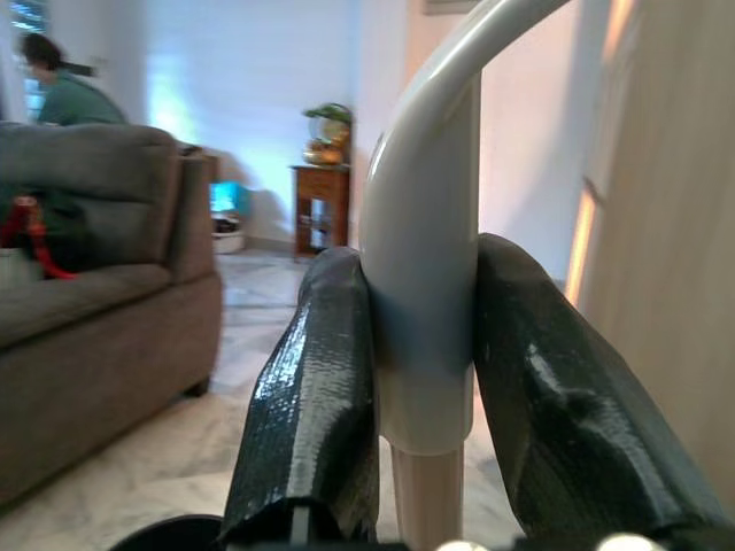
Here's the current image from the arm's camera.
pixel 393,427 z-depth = 10 centimeters
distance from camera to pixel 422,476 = 11 centimeters
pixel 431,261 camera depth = 8 centimeters
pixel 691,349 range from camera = 93 centimeters
